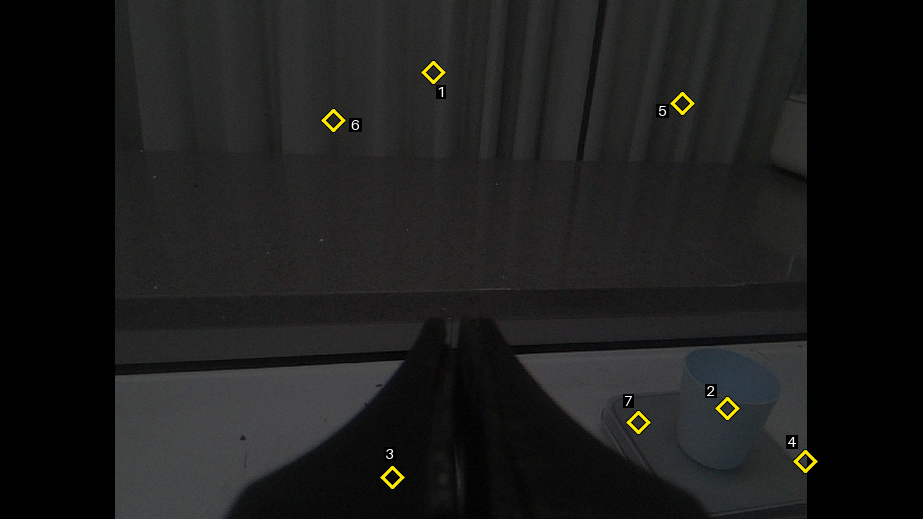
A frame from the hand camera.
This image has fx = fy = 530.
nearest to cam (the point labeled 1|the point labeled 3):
The point labeled 3
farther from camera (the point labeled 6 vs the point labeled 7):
The point labeled 6
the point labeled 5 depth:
125 centimetres
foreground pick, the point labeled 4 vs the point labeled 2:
The point labeled 2
